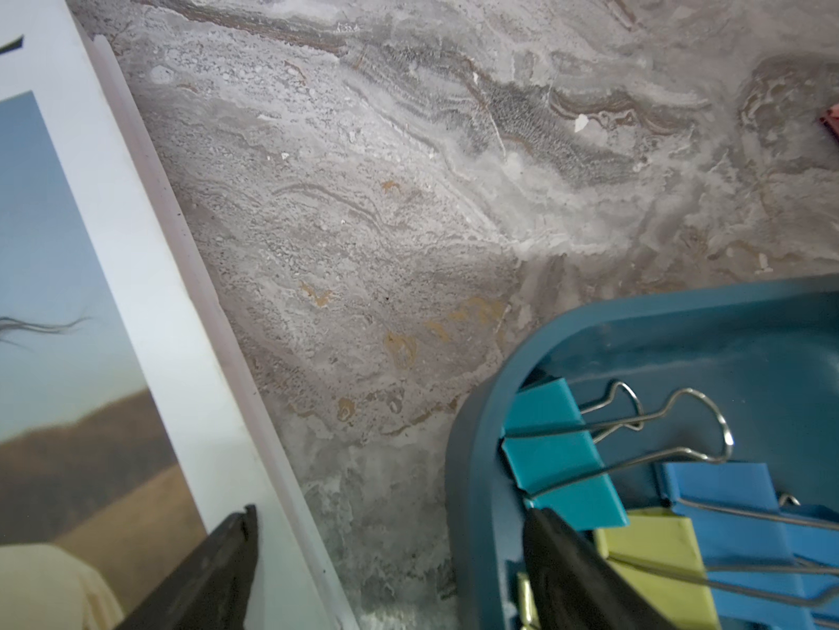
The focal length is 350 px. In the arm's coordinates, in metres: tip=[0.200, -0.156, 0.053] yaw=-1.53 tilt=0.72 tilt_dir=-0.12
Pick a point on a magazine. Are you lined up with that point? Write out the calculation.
Magazine: at (86, 438)
Where the gripper would land if it went straight down: (379, 481)
Error right in the image: about -0.081 m
Error up in the image: about 0.019 m
Image right, in the arm's axes = (cos(yaw), sin(yaw)) = (cos(-1.53), sin(-1.53)) = (0.041, -0.999)
Image up, in the arm's axes = (-sin(yaw), cos(yaw)) = (0.999, 0.041)
Move = error right * image right + error up * image up = -0.081 * (0.041, -0.999) + 0.019 * (0.999, 0.041) = (0.016, 0.082) m
New position = tip + move = (0.200, -0.156) + (0.016, 0.082) = (0.216, -0.074) m
Distance to move = sqrt(0.016^2 + 0.082^2) = 0.084 m
Lined up (within 0.02 m)? 0.084 >= 0.02, so no
